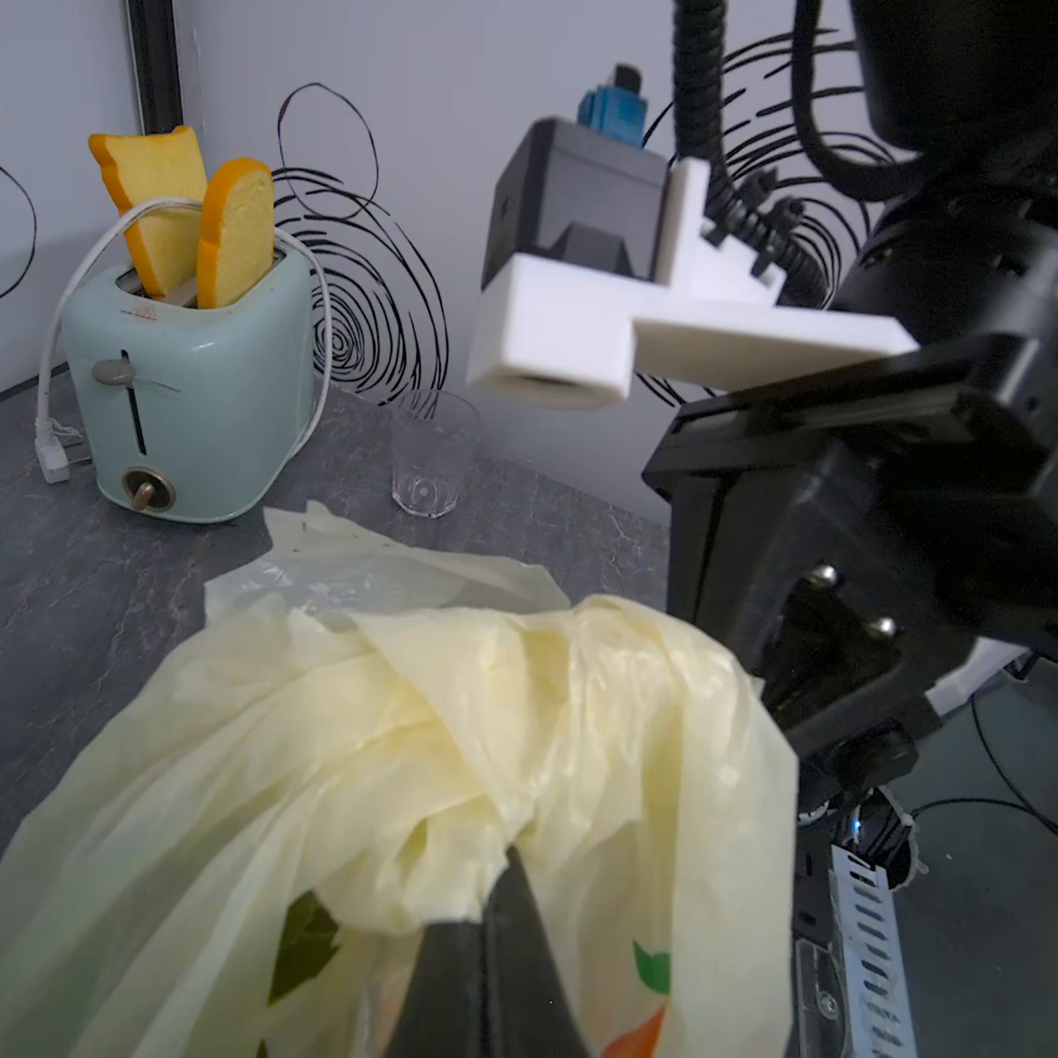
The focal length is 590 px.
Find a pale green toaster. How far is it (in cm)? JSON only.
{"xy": [194, 383], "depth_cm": 41.7}
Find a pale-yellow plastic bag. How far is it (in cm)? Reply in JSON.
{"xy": [640, 743], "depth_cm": 9.5}
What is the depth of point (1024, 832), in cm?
46.6
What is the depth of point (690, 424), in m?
0.178
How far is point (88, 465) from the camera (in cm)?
52.4
